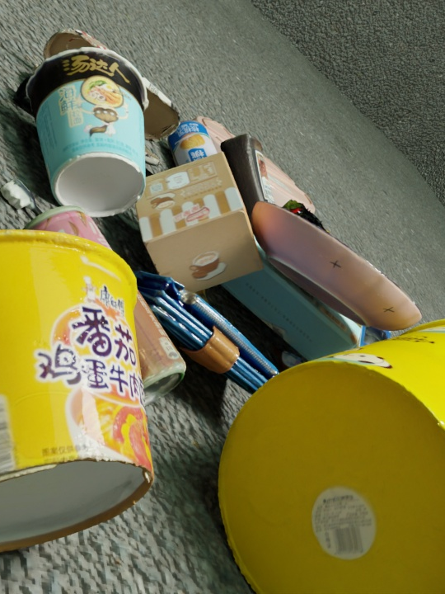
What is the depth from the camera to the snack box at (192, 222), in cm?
70.0
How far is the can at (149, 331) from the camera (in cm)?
53.6
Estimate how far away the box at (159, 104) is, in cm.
79.8
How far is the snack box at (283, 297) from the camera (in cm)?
81.2
